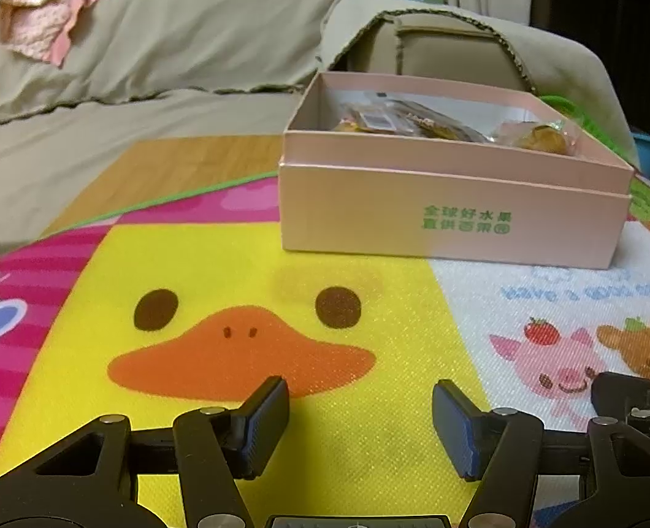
**Straight-line distance, the spot at pixel 22,143 to the spot at pixel 151,148? Give it in inches. No need to be exact. Digits only.**
18

**Tell me the distance between the spot at pixel 364,326 and the spot at pixel 351,146. Give it in inches. No need to be exact. Digits only.**
3

**The spot at pixel 271,83 or the spot at pixel 117,237: which one is farther away from the camera?**
spot at pixel 271,83

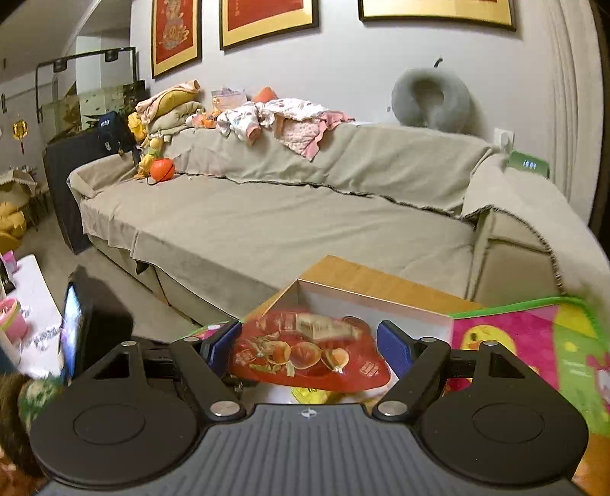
**Straight-line distance, the spot at pixel 474,466 to the spot at pixel 328,175? Give it in inches. No need to be exact. Digits only.**
45

**Tell me the distance between the spot at pixel 314,76 and the spot at pixel 107,214. Give it in inches. No need to be exact. Digits only.**
48

**The spot at pixel 93,167 or the spot at pixel 474,466: which one is farther away from the camera?**
spot at pixel 93,167

